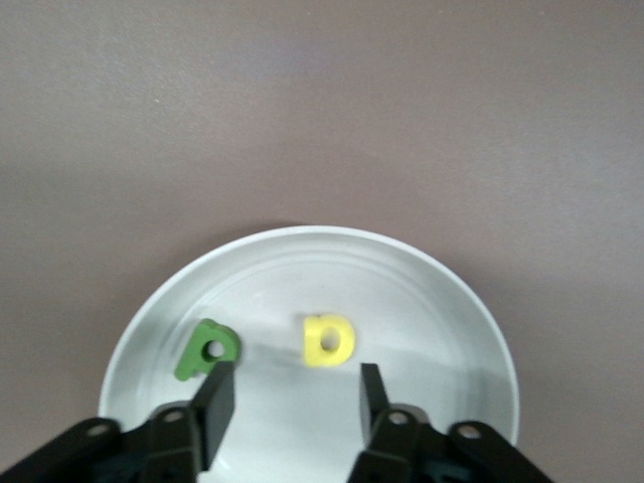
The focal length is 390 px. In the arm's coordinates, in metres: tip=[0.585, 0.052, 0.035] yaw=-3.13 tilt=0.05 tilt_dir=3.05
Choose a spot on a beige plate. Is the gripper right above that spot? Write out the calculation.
Beige plate: at (423, 272)
Spot straight below the gripper: (299, 352)
Offset right in the image: about 0.060 m
Offset up in the image: about 0.043 m
Image right, in the arm's axes = (cos(yaw), sin(yaw)) = (cos(-3.13), sin(-3.13)) = (-1.000, -0.012)
Image up, in the arm's axes = (-sin(yaw), cos(yaw)) = (0.012, -1.000)
Move = offset right * image right + offset up * image up = 0.060 * (-1.000, -0.012) + 0.043 * (0.012, -1.000) = (-0.059, -0.044) m
Target = tip + move = (0.585, 0.052) + (-0.059, -0.044) = (0.526, 0.008) m
Distance to move = sqrt((-0.059)^2 + (-0.044)^2) = 0.074 m
Lined up (within 0.02 m)? 0.074 >= 0.02, so no
